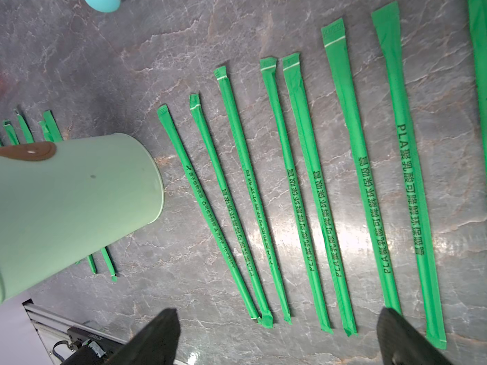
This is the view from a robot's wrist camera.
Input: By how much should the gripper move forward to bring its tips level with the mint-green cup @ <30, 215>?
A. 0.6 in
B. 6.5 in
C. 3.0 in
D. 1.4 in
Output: C.
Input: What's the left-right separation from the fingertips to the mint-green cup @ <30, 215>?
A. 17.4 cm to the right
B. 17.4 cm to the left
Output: B.
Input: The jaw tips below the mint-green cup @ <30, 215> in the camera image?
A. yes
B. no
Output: A.
